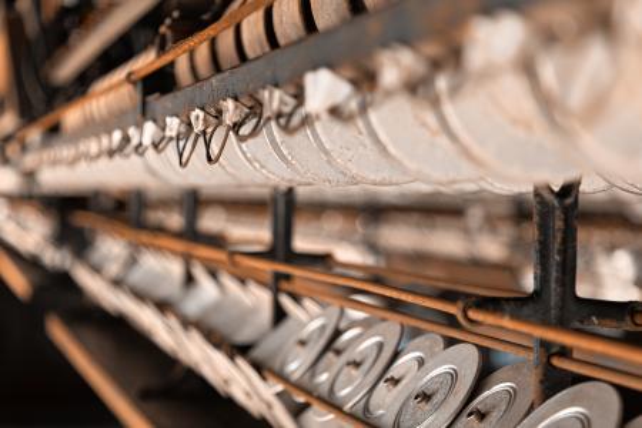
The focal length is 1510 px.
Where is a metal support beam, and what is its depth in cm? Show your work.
Location: (281, 240)
Endpoints: (276, 323), (286, 189)
Size in pixels = sqrt((286 - 276)^2 + (323 - 189)^2) = 134 px
Physical size ≈ 17.8 cm
Depth = focal length * physical size / size in pixels = 1510 * 17.8 / 134 = 200.6 cm
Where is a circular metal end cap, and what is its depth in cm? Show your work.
Location: (363, 364)
Endpoints: (333, 401), (395, 323)
Size in pixels = sqrt((395 - 333)^2 + (401 - 323)^2) = 100 px
Physical size ≈ 10.7 cm
Depth = focal length * physical size / size in pixels = 1510 * 10.7 / 100 = 161.6 cm
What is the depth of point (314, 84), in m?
1.195
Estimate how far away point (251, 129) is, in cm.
135.7
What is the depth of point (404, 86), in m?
1.105
